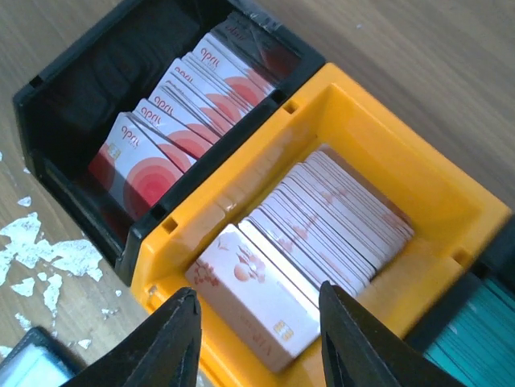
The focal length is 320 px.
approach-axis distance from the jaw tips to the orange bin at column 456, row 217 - 3.0 inches
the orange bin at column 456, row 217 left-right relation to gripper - right
